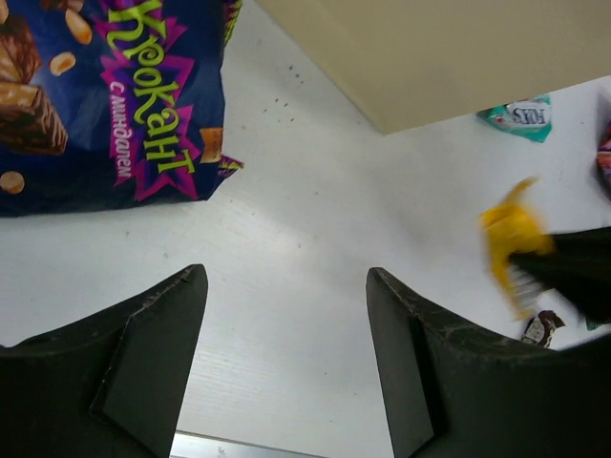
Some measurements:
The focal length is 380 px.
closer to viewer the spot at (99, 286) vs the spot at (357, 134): spot at (99, 286)
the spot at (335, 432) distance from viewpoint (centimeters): 39.1
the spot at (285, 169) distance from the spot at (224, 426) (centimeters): 24.2
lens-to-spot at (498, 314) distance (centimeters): 51.3
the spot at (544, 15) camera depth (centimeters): 21.7
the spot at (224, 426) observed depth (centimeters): 33.5
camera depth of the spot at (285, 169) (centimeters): 36.0
